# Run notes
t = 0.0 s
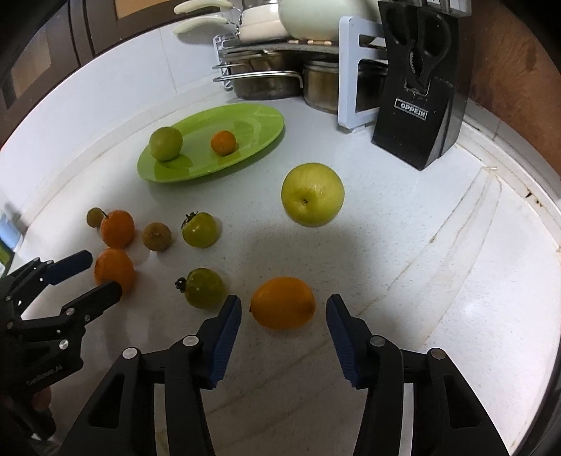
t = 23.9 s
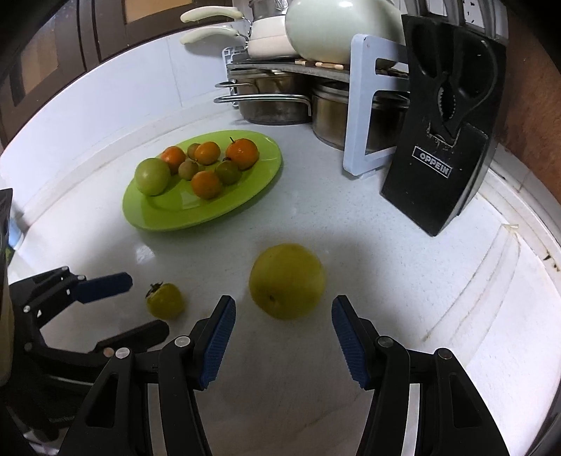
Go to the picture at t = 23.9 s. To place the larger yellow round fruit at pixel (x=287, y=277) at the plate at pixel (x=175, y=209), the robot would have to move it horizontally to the left in the image.
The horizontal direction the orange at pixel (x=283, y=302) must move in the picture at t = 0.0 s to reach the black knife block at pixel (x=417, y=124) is right.
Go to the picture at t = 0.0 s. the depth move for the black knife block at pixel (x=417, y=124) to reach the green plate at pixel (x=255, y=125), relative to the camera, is farther
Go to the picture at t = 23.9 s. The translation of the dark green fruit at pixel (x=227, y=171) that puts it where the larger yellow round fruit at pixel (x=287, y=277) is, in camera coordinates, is 6.6 cm to the right, 9.8 cm down and 10.8 cm back.
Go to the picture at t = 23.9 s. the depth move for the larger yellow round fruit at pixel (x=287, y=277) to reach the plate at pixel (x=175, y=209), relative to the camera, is farther
